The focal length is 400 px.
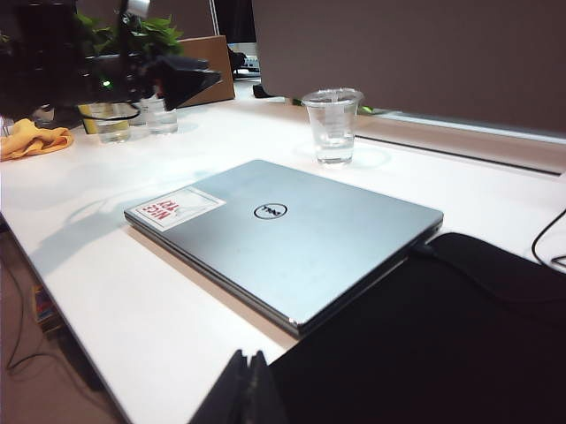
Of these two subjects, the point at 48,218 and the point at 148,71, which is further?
the point at 48,218

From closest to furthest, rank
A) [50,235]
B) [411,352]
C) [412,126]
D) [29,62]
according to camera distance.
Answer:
[411,352] → [29,62] → [50,235] → [412,126]

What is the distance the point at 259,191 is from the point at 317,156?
0.168m

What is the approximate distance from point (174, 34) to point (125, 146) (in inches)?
14.44

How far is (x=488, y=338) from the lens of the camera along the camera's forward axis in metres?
0.294

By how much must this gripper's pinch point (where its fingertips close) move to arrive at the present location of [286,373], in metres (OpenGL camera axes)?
(0.008, -0.076, -0.186)

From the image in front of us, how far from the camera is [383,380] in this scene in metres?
0.269

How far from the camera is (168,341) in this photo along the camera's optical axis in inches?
12.97

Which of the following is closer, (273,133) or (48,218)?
(48,218)

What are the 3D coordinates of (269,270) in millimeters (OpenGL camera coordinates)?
(-17, -56, -371)

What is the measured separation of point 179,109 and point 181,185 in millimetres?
593

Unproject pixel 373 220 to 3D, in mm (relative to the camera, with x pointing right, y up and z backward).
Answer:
(92, -11, -434)

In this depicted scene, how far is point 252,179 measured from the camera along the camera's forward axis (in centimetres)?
57.0

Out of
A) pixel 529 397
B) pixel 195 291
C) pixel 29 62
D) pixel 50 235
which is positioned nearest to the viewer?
pixel 529 397

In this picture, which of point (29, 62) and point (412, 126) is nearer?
point (29, 62)

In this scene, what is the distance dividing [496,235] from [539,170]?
204 mm

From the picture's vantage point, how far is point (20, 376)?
1194 mm

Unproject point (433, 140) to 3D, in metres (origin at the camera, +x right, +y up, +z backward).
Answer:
(0.254, 0.122, -0.702)

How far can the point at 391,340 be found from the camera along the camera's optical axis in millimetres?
300

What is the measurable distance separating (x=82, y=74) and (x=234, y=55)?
1.246 m

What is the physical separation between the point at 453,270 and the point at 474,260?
0.027 m

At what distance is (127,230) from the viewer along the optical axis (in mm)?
513

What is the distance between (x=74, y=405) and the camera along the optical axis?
1084 mm

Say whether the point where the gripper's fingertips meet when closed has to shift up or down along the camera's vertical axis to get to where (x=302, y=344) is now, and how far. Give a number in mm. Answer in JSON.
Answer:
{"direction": "down", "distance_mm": 64}

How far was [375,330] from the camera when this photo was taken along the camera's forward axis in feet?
1.016

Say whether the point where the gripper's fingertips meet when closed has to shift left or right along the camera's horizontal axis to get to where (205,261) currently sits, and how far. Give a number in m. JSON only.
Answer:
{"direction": "left", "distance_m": 0.072}

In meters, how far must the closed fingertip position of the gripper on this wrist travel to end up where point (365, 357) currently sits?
0.214
